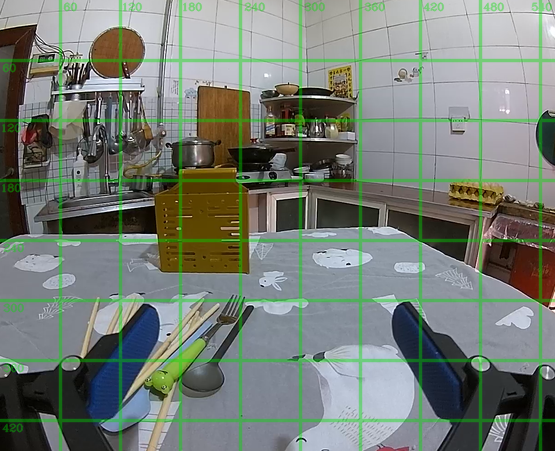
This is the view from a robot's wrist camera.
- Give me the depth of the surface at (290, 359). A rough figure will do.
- about 10 inches
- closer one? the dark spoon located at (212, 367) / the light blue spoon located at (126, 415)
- the light blue spoon
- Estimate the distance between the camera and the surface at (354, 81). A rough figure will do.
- about 77 inches
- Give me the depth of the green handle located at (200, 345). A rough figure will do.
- about 10 inches
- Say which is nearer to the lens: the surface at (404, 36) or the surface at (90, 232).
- the surface at (90, 232)
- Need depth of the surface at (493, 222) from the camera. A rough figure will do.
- about 39 inches
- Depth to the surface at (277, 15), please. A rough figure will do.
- about 78 inches
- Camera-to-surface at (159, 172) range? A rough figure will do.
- about 65 inches
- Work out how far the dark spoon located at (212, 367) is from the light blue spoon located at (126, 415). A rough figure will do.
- about 4 inches
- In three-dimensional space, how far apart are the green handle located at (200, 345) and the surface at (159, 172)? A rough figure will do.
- about 64 inches
